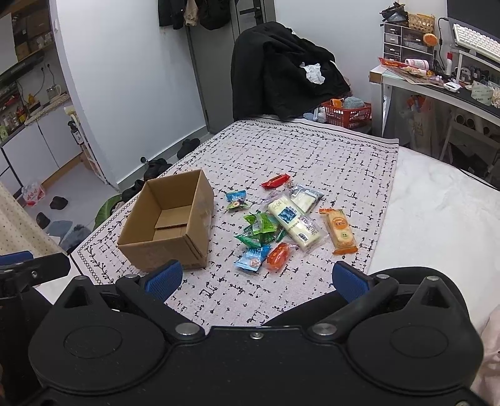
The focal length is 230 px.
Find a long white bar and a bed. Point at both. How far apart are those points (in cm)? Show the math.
Long white bar: pixel (293, 223), depth ≈ 43.1 cm
Bed: pixel (437, 200), depth ≈ 46.0 cm
Difference across the image ≈ 39.3 cm
Depth difference = 46.0 − 43.1 = 2.9 cm
Straight-line distance = √(difference across the image² + depth difference²) = √(39.3² + 2.9²) = 39.4 cm
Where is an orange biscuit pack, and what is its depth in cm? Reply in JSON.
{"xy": [340, 231], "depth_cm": 41.1}
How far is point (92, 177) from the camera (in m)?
1.720
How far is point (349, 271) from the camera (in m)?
0.108
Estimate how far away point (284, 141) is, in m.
0.727
